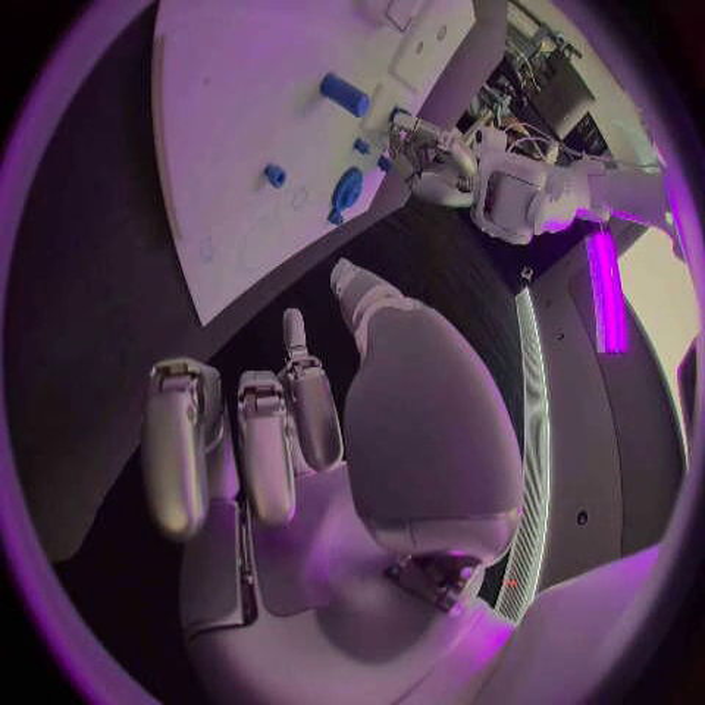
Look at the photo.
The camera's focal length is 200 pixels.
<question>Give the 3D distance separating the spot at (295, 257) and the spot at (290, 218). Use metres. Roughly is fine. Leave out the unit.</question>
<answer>0.10</answer>
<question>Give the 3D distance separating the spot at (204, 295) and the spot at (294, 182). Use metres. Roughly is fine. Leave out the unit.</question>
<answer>0.13</answer>
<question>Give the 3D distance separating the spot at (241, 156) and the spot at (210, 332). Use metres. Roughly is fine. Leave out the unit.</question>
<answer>0.19</answer>
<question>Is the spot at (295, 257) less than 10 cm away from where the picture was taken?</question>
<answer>nope</answer>
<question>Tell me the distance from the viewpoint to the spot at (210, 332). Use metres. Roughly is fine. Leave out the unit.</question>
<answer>0.23</answer>
